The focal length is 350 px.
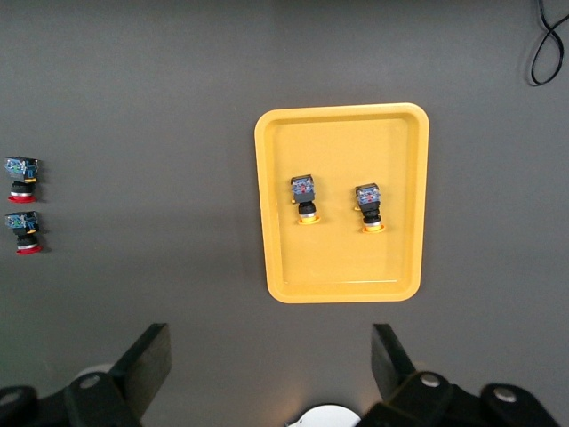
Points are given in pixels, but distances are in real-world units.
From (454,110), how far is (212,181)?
40.8 cm

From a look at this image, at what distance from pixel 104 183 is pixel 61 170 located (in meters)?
0.08

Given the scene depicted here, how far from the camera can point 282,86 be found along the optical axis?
0.54 meters

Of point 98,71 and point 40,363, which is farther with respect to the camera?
point 40,363

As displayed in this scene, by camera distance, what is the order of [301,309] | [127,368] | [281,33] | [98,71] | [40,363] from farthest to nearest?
[40,363] > [301,309] > [98,71] > [281,33] > [127,368]

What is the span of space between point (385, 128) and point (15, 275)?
0.76 meters

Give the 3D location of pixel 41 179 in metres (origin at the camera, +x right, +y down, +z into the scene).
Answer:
(-0.445, -0.064, 0.617)

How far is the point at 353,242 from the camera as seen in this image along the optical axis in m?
0.61

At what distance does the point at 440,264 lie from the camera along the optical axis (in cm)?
60.8

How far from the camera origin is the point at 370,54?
521mm

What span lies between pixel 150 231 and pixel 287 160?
0.935 ft

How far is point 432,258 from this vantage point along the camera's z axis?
60.6 cm

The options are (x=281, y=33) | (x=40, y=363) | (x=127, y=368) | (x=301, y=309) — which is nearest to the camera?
(x=127, y=368)

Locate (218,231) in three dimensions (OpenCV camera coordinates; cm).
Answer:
(-12.4, 3.0, 62.1)

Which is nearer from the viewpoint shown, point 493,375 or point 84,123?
point 84,123

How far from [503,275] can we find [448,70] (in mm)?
365

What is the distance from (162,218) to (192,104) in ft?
0.69

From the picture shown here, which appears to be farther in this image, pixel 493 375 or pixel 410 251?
pixel 493 375

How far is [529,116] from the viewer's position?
1.732ft

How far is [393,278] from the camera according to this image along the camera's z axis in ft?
2.04

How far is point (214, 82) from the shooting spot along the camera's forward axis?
54.9 cm

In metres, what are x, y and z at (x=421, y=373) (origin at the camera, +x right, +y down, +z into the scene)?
(0.043, 0.051, 0.110)

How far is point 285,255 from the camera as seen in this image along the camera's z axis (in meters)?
0.62
